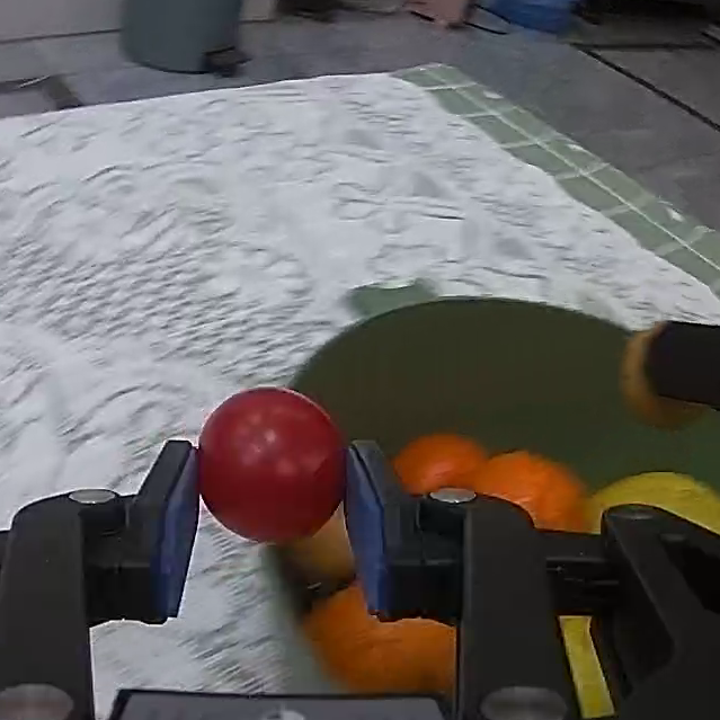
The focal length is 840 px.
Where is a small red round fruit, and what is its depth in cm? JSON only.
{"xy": [274, 460], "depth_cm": 13.5}
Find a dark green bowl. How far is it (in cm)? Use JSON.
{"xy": [503, 350], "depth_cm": 30.2}
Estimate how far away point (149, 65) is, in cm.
169.4
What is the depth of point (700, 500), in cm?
25.0
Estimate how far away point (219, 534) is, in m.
0.290
